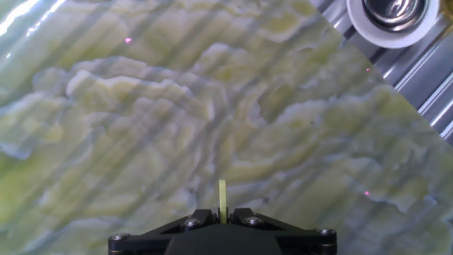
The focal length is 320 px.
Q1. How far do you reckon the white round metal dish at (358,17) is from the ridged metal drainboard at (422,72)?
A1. 4.0 in

